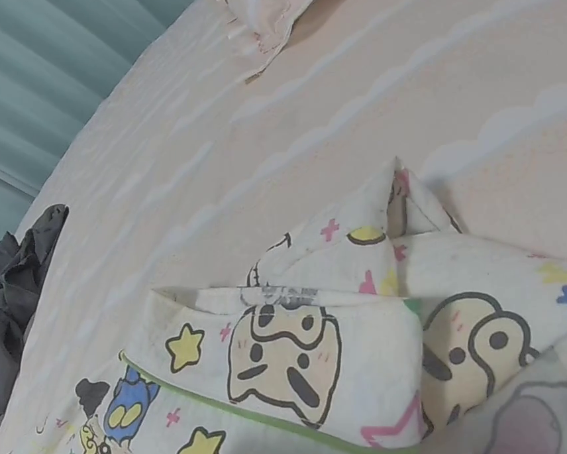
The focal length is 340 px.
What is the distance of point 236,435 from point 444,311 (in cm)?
7.8

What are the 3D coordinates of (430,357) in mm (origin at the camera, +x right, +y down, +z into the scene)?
(42, 35, 86)

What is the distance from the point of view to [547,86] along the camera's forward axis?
12.4 centimetres

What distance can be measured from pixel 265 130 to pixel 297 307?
16.2 centimetres

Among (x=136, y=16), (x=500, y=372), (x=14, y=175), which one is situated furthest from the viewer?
(x=14, y=175)

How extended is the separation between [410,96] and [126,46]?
4.807 ft

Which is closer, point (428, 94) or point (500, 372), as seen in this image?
point (500, 372)

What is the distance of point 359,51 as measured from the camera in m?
0.225

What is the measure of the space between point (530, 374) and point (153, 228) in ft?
0.884

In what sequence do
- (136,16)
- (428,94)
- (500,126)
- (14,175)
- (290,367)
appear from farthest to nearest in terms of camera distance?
(14,175) > (136,16) > (428,94) > (500,126) > (290,367)

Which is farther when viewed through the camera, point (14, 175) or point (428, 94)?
point (14, 175)

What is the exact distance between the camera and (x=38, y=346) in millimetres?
372

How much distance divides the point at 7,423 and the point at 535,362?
61.7cm

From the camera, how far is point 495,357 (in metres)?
0.075

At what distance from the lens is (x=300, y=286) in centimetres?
11.4

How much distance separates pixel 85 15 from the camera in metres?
1.148

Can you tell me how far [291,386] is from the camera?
0.098 m

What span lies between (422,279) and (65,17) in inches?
62.71

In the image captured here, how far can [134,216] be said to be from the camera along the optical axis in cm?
32.0

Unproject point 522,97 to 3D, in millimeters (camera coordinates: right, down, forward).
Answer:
(102, -61, 129)

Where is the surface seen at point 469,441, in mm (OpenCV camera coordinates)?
(52, 58, 75)

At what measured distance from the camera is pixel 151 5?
1.203m
